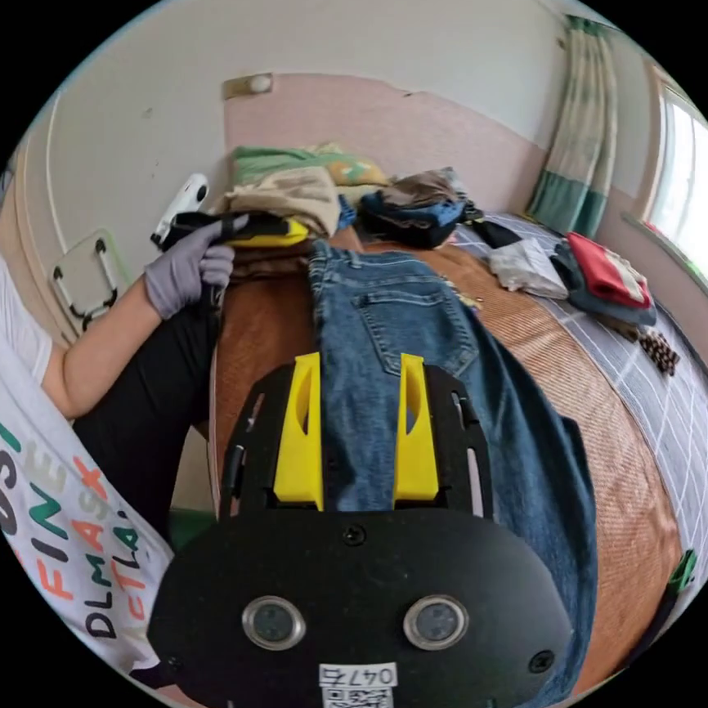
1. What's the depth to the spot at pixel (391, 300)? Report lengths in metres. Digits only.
0.498
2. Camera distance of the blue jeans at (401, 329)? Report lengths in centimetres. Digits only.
44.8
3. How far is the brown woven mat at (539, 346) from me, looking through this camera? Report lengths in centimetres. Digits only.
48.4
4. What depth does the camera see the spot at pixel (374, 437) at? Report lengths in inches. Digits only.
12.8
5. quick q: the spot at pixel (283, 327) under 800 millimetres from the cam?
yes
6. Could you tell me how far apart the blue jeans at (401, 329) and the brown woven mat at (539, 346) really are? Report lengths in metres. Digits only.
0.398
